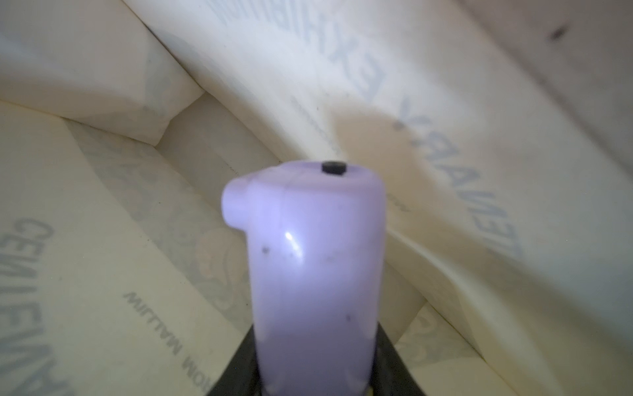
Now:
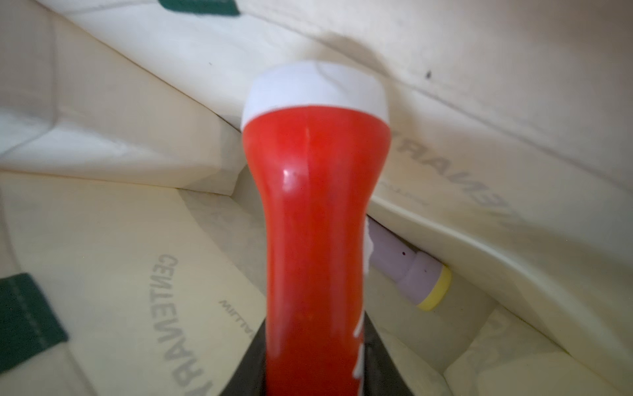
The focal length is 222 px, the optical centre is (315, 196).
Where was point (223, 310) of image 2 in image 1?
[128, 307]
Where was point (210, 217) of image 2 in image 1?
[120, 171]
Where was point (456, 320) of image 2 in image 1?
[388, 314]
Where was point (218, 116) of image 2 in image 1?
[149, 26]
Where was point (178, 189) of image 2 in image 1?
[67, 120]
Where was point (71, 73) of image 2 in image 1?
out of view
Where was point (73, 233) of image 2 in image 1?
out of view
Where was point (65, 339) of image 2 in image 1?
out of view
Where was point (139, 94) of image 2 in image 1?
out of view
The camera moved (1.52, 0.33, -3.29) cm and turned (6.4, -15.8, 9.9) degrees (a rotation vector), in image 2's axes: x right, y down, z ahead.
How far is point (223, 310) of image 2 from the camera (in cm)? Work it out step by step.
Same point in image 1: (128, 307)
Lens distortion: small, but non-square pixels can throw off triangulation
Depth ≈ 16.3 cm
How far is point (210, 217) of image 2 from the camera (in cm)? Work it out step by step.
Same point in image 1: (120, 171)
Lens distortion: small
Corrected for the turn = (120, 171) rotated by (-6.4, 15.8, -9.9) degrees = (210, 221)
Parallax in y = 221 - 217 = 4 px, too small to triangulate
Depth ≈ 23.2 cm
